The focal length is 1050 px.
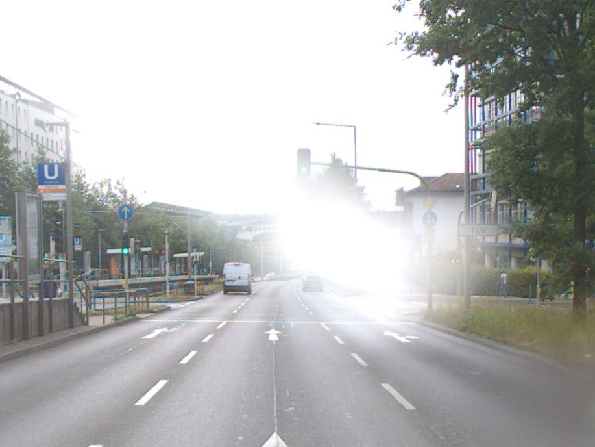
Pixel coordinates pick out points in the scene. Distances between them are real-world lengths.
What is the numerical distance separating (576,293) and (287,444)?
14319 mm

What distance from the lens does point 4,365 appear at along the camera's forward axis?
16.7 m

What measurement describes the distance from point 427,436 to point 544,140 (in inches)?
460

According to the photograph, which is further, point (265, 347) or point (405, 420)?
point (265, 347)

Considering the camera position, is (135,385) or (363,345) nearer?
(135,385)

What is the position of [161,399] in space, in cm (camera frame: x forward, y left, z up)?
(1253, 163, -202)

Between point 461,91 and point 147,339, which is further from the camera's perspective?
point 147,339

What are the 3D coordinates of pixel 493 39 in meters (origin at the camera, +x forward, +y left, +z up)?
(21.26, -3.93, 3.52)

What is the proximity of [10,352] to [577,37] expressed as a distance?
12.8 metres

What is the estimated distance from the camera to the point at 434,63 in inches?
900

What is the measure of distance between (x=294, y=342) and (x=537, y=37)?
26.5ft

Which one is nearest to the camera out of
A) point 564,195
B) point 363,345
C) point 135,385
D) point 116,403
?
point 116,403

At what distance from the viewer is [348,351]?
20.8 meters

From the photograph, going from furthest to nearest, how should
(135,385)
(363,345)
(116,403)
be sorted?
(363,345), (135,385), (116,403)

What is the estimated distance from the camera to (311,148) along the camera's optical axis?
133 ft

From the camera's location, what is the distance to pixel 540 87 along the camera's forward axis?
2248 centimetres

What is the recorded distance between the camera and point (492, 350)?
21316mm

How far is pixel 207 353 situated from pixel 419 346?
16.4 feet

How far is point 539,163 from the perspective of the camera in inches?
874

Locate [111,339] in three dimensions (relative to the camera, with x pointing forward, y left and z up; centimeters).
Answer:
(2336, 415, -247)

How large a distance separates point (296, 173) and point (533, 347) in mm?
20800

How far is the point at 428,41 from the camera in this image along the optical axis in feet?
71.8

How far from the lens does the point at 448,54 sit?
22.4 metres
